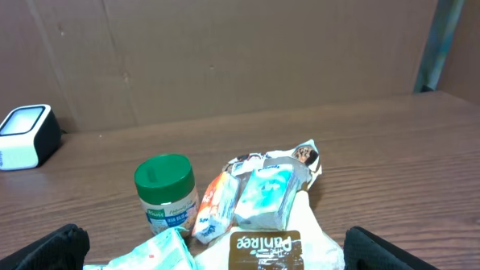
right of the claw: the green-lidded jar? no
In the direction the fingers point, how far is the green-lidded jar ahead of the jaws, in inches? approximately 6.9 inches
